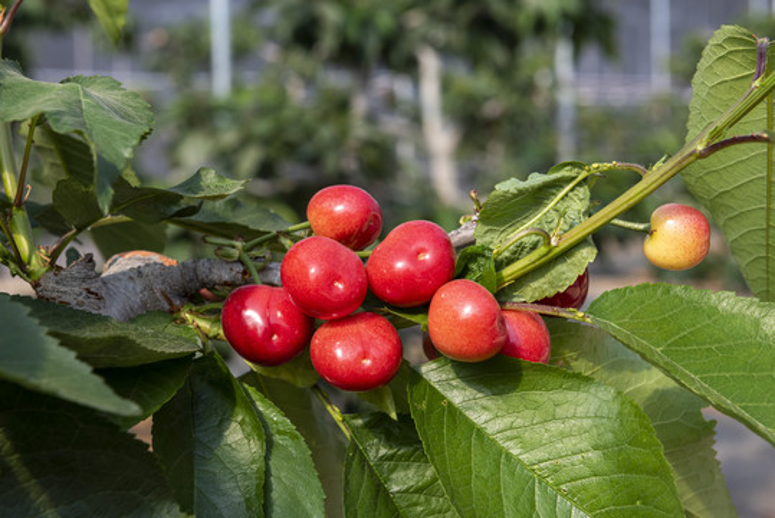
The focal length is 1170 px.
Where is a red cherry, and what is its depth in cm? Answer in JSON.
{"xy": [357, 351], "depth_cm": 30.0}
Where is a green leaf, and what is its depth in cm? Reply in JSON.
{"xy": [105, 335], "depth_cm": 27.2}
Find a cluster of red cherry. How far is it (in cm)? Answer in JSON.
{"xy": [391, 281], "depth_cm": 30.4}
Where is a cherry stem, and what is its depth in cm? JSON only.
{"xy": [547, 310], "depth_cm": 30.9}
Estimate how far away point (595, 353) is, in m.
0.351
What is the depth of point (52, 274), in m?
0.323
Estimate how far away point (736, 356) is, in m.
0.294
